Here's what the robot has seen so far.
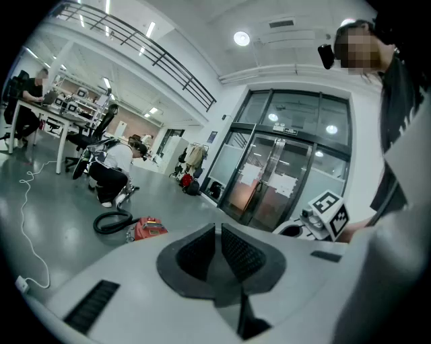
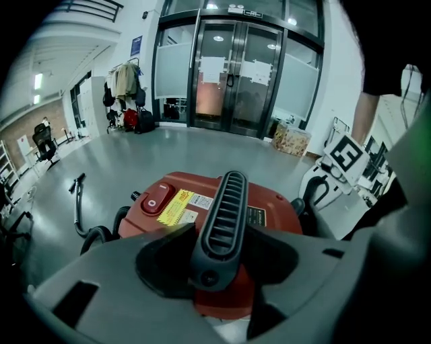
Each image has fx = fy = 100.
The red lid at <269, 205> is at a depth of 0.14 m.
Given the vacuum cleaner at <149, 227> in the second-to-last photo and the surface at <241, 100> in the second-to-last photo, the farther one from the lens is the surface at <241, 100> in the second-to-last photo.
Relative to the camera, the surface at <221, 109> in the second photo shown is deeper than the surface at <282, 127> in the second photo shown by 0.28 m.
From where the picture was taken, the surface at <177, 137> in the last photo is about 1.55 m away.
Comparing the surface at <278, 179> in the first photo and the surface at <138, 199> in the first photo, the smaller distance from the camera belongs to the surface at <138, 199> in the first photo.
